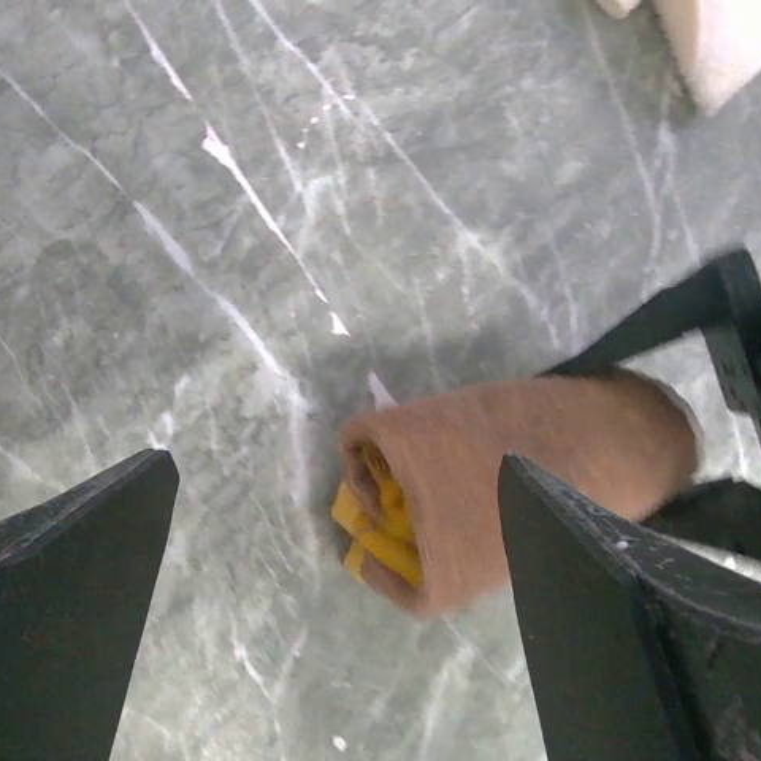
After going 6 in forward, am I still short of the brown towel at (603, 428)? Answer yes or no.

no

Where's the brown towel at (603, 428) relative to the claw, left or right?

right

